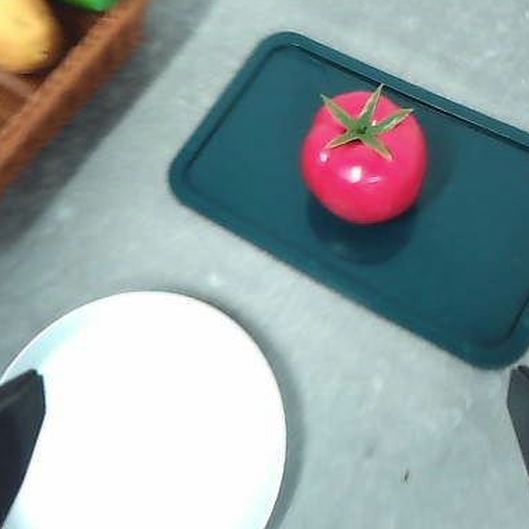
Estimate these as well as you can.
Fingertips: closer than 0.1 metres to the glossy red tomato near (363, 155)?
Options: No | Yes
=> No
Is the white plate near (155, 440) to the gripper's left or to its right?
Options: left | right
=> left
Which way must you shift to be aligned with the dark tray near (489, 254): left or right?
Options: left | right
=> right
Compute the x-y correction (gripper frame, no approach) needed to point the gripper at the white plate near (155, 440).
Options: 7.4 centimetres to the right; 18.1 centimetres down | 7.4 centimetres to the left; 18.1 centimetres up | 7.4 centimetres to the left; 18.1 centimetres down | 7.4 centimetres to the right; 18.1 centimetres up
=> 7.4 centimetres to the left; 18.1 centimetres down
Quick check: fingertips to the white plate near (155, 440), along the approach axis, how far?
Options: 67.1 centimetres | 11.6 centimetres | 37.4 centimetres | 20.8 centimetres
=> 20.8 centimetres
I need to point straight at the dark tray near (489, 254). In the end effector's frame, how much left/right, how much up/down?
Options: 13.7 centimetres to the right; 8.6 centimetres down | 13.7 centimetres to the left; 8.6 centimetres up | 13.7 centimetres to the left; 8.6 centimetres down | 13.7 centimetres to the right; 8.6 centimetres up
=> 13.7 centimetres to the right; 8.6 centimetres down
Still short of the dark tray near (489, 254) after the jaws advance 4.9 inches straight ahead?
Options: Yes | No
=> Yes
